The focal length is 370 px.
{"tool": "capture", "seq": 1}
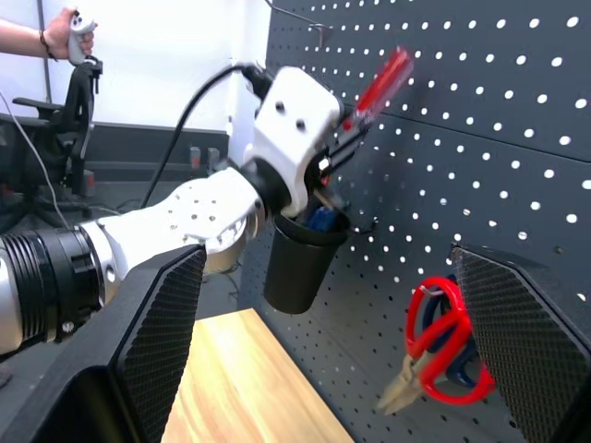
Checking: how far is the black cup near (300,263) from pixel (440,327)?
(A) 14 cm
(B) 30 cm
(A) 14 cm
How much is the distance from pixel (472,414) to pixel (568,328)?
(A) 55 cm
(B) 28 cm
(B) 28 cm
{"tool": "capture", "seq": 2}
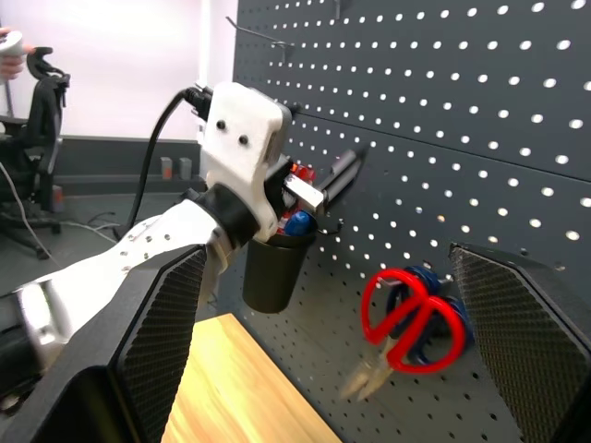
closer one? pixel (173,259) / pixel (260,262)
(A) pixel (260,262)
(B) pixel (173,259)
(B) pixel (173,259)
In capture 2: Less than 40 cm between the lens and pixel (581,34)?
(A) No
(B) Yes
(B) Yes
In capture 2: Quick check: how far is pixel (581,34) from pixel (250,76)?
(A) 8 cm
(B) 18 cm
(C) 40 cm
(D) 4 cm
(C) 40 cm
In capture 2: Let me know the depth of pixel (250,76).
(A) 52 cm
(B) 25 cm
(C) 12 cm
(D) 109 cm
(A) 52 cm
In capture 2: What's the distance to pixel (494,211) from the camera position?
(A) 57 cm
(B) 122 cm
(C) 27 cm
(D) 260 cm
(C) 27 cm
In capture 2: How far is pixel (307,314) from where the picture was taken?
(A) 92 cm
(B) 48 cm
(B) 48 cm
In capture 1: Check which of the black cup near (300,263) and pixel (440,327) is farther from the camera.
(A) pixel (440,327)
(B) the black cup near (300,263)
(B) the black cup near (300,263)
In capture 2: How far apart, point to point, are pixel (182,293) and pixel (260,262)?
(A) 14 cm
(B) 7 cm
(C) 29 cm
(C) 29 cm
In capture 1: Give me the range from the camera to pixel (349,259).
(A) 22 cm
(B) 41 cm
(B) 41 cm
